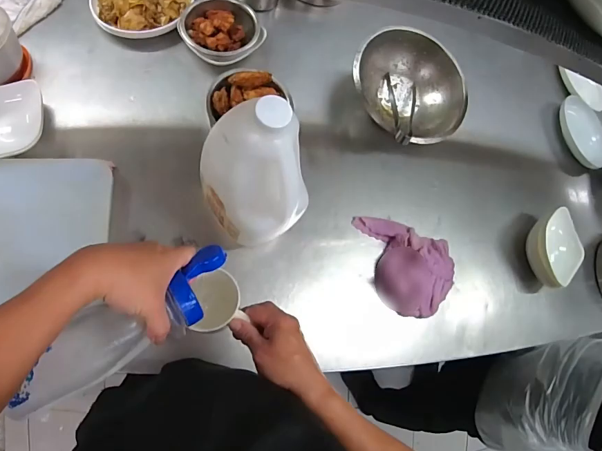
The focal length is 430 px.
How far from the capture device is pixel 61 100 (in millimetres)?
741

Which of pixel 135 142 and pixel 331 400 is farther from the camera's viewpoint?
pixel 135 142

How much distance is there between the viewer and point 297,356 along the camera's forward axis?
480 millimetres

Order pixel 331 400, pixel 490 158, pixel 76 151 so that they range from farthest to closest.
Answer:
pixel 490 158 > pixel 76 151 > pixel 331 400

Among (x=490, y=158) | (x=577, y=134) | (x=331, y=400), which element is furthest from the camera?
(x=577, y=134)

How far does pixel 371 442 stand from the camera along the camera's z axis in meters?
0.444

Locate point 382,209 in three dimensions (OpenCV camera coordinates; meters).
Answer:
(0.162, -0.031, 0.833)

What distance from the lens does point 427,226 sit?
850mm

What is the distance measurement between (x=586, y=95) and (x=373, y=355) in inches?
45.69

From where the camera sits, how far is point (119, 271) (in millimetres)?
349

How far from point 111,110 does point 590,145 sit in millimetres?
1335

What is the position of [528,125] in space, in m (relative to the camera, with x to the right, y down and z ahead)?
(0.644, -0.270, 1.034)

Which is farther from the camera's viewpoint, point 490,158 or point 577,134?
point 577,134

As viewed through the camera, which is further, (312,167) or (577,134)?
(577,134)

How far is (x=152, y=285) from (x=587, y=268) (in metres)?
1.155

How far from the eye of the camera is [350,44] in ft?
3.104

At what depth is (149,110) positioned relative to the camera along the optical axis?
2.497ft

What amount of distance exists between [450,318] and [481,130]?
45.3cm

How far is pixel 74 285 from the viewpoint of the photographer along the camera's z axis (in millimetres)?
326

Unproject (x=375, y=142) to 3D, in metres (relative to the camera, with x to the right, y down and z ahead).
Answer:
(0.160, -0.171, 0.873)

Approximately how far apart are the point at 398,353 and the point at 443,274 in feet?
0.557

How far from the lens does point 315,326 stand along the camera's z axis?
2.441 feet

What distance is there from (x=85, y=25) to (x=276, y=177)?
62.0cm
